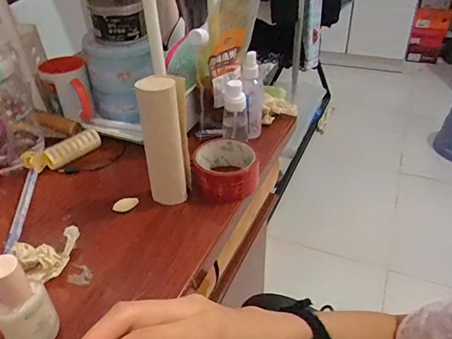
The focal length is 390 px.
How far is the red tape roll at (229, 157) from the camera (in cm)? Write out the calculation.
Opposite edges: (192, 169), (259, 169)
Physical size ≈ 9.3 cm
Size in pixels = 259 - 192 = 67 px
Depth = focal length · physical size / size in pixels = 390 · 9.3 / 67 = 54.1 cm
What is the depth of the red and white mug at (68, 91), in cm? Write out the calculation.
Opposite edges: (66, 55), (78, 122)
Physical size ≈ 12.0 cm
Size in pixels = √((78 - 66)² + (122 - 55)²) = 68 px
Depth = focal length · physical size / size in pixels = 390 · 12.0 / 68 = 68.8 cm
